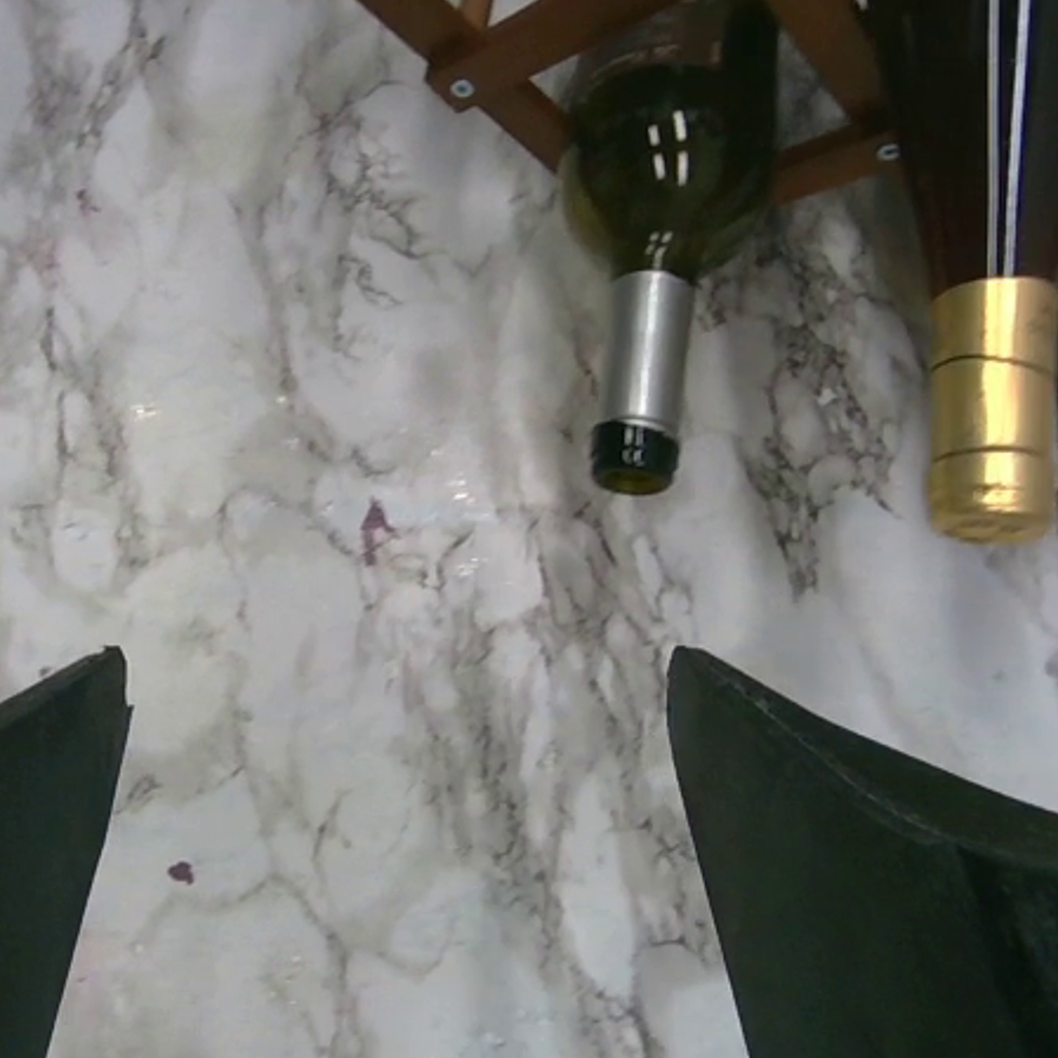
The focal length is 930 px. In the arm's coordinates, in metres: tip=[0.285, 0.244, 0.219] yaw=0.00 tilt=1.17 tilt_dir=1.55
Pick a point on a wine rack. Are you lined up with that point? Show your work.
Wine rack: at (481, 62)
Spot straight below the gripper: (399, 767)
Offset right in the image: about 0.030 m
Offset up in the image: about 0.231 m
Image right, in the arm's axes = (cos(yaw), sin(yaw)) = (cos(0.00), sin(0.00)) = (1.000, 0.000)
Image up, in the arm's axes = (-sin(yaw), cos(yaw)) = (0.000, 1.000)
Move = offset right * image right + offset up * image up = 0.030 * (1.000, 0.000) + 0.231 * (0.000, 1.000) = (0.030, 0.231) m
Goal = tip + move = (0.285, 0.244) + (0.030, 0.231) = (0.315, 0.475) m
Distance to move = sqrt(0.030^2 + 0.231^2) = 0.233 m
Lined up (within 0.02 m)? 0.233 >= 0.02, so no
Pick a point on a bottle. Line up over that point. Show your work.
Bottle: at (670, 159)
Spot straight below the gripper: (399, 767)
Offset right in the image: about 0.090 m
Offset up in the image: about 0.186 m
Image right, in the arm's axes = (cos(yaw), sin(yaw)) = (cos(0.00), sin(0.00)) = (1.000, 0.000)
Image up, in the arm's axes = (-sin(yaw), cos(yaw)) = (0.000, 1.000)
Move = offset right * image right + offset up * image up = 0.090 * (1.000, 0.000) + 0.186 * (0.000, 1.000) = (0.090, 0.186) m
Goal = tip + move = (0.285, 0.244) + (0.090, 0.186) = (0.375, 0.430) m
Distance to move = sqrt(0.090^2 + 0.186^2) = 0.207 m
Already lined up (within 0.02 m)? 0.207 >= 0.02, so no
